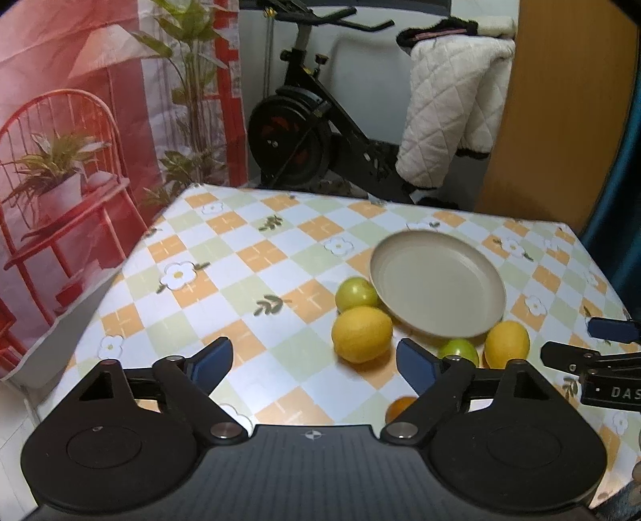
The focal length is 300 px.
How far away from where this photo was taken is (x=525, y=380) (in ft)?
0.25

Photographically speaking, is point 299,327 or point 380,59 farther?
point 380,59

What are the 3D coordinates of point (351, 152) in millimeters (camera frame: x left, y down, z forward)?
(-157, -503, 1195)

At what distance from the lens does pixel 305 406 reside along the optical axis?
275 millimetres

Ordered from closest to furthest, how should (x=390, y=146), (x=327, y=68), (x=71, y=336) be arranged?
(x=71, y=336)
(x=390, y=146)
(x=327, y=68)

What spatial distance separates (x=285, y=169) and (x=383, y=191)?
48.8 centimetres

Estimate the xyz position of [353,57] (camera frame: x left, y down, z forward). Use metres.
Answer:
(-0.189, -1.011, 1.143)

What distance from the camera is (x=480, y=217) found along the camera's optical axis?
536 mm

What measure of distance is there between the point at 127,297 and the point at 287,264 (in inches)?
9.37

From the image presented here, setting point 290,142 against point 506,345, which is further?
point 290,142

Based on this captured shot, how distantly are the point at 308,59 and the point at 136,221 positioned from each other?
3.037ft

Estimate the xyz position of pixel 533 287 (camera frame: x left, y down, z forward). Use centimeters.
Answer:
(-35.8, 2.5, 39.2)

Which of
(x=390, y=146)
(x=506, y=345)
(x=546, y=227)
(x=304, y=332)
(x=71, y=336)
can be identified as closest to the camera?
(x=506, y=345)

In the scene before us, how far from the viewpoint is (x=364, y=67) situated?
115.3cm

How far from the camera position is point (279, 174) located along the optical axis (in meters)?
1.41

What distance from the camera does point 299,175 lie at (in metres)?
1.37

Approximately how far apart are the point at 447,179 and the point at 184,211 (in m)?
1.18

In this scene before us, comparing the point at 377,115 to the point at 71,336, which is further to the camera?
the point at 377,115

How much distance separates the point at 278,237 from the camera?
1.529 ft

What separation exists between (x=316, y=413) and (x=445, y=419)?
0.23 metres

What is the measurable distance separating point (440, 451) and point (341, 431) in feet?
0.07

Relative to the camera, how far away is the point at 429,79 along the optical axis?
0.70 m

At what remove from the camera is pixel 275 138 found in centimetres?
129.8
